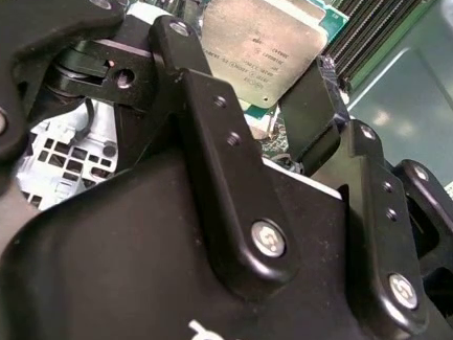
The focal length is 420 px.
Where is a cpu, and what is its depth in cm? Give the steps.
Location: (265, 48)
Endpoints: (207, 2), (308, 67)
Size in the image = sqrt((308 - 207)^2 + (67 - 2)^2) = 120 px
Real size ≈ 4.4 cm
Distance from the camera = focal length * real size / size in the image = 420 * 4.4 / 120 = 15.4 cm
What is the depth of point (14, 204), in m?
0.07
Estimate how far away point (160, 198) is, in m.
0.07
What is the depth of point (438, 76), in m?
0.21
